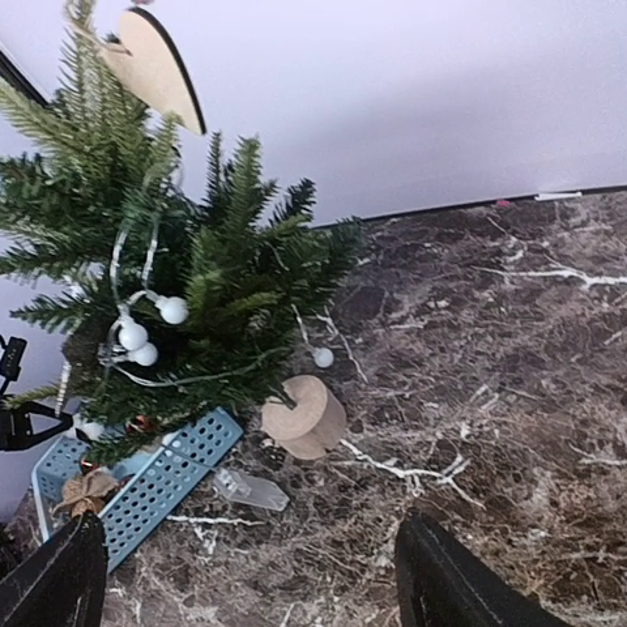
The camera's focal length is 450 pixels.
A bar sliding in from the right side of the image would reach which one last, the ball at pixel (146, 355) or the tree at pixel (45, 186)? The tree
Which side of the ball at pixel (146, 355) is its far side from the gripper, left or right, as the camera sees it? Left
